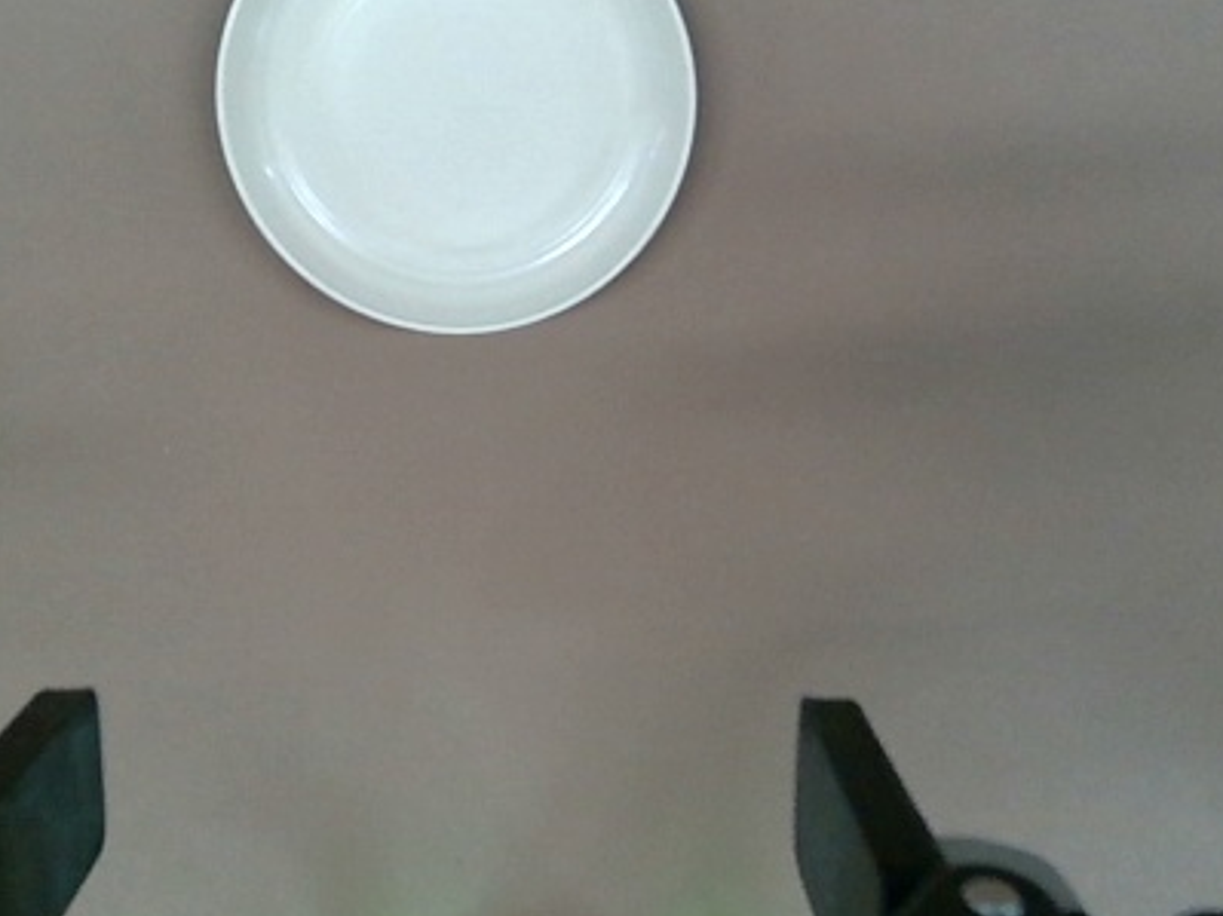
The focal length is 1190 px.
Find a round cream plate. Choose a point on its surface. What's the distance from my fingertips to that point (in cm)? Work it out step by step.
Where the fingertips would meet: at (459, 724), depth: about 16.4 cm
Round cream plate: at (458, 59), depth: about 50.7 cm
Forward = object depth - fingertip depth = 50.7 - 16.4 = 34.3 cm
Right of the fingertips: about -2.3 cm
Down from the fingertips: about -15.9 cm
Distance = sqrt(forward^2 + right^2 + down^2) = sqrt(34.3^2 + (-2.3)^2 + (-15.9)^2) = 37.9 cm
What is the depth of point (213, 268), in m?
0.536
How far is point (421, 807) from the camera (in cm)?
62.8
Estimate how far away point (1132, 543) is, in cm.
59.1
